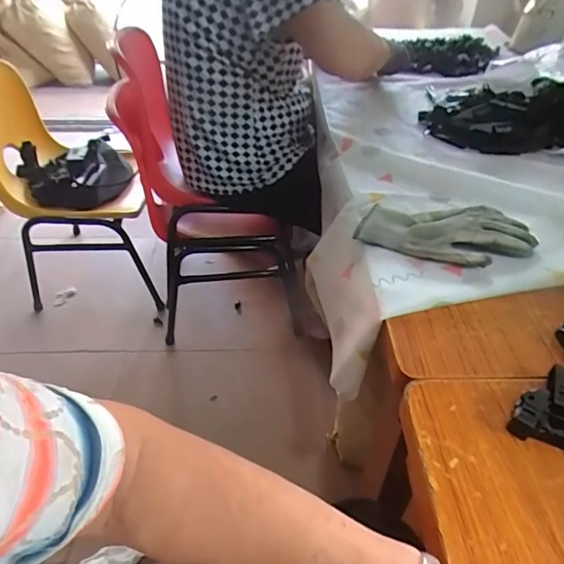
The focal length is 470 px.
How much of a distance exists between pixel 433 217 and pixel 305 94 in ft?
1.54

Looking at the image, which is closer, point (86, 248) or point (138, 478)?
point (138, 478)

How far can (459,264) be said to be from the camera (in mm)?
556

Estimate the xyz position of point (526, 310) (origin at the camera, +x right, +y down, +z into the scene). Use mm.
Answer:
(271, 32, 521)

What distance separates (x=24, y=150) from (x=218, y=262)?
0.58m

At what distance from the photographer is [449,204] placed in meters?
0.66

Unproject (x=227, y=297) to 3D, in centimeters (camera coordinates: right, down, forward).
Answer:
(-15.0, 4.1, 128.7)

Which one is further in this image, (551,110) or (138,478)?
(551,110)

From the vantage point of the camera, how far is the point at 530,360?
46.6 centimetres

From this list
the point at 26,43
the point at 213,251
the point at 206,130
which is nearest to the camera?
the point at 206,130

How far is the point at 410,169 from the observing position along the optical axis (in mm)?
715

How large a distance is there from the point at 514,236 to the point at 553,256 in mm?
51

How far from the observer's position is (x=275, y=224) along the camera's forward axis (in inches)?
40.24

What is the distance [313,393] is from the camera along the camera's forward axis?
3.500 feet

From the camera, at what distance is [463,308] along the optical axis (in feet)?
1.70

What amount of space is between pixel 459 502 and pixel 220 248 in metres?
0.79

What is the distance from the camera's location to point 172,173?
3.664 feet

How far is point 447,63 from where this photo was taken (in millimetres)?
1074

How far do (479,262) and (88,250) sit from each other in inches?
38.27

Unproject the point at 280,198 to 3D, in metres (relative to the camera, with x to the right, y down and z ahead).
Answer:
(-0.002, -0.173, 0.972)

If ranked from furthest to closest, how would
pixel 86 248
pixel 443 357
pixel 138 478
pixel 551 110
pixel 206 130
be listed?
1. pixel 86 248
2. pixel 206 130
3. pixel 551 110
4. pixel 443 357
5. pixel 138 478

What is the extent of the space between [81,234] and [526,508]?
1414 millimetres

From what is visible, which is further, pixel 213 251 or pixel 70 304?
pixel 70 304
